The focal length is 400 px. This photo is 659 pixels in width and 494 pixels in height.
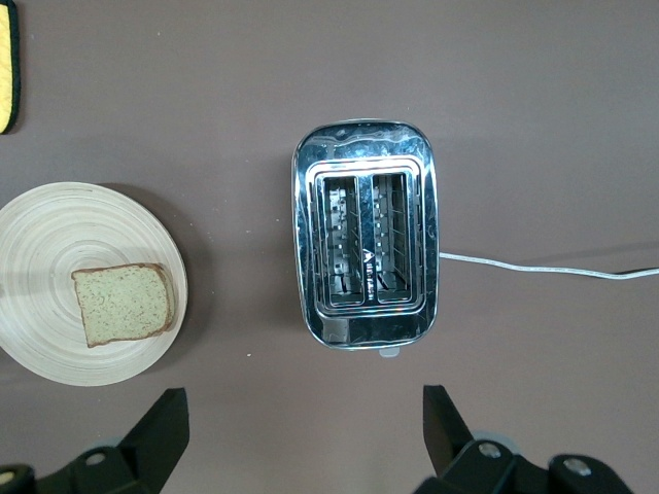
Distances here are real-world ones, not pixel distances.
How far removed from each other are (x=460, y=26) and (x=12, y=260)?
0.734 meters

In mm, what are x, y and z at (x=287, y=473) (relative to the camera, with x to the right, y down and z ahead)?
(-73, 373, 655)

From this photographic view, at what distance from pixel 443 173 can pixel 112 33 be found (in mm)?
517

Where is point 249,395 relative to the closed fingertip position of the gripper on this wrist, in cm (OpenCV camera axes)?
(-12.1, 17.6, 47.3)

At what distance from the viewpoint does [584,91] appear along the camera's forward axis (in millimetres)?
580

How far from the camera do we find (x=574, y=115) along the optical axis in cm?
58.5

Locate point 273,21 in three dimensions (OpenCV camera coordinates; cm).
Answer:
(-8.3, -32.4, 56.3)

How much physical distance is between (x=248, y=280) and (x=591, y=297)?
1.764ft

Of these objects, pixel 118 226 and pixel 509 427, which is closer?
pixel 118 226

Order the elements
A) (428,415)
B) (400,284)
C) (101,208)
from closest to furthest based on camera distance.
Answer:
(428,415) → (400,284) → (101,208)

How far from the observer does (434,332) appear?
62.7cm

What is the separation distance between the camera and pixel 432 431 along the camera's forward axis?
13.7cm

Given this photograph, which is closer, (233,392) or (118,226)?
(118,226)

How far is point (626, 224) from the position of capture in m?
0.607

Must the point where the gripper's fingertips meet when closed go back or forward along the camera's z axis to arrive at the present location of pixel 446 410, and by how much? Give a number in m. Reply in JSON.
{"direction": "back", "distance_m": 0.036}

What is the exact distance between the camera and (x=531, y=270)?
2.016 feet

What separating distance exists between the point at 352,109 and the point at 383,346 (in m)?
0.340

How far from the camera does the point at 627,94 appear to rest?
582 millimetres

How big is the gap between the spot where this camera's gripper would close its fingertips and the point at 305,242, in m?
0.270

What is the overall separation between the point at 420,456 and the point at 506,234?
1.274 ft

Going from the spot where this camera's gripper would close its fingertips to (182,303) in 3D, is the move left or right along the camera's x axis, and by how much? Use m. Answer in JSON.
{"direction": "left", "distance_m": 0.209}

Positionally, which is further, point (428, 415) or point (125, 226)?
point (125, 226)

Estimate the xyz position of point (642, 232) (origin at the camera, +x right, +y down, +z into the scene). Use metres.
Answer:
(0.478, -0.026, 0.609)

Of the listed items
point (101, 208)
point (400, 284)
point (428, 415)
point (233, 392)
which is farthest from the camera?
point (233, 392)

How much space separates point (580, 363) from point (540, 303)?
0.411 feet

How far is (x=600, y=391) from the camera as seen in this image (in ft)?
2.110

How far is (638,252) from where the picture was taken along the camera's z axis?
613mm
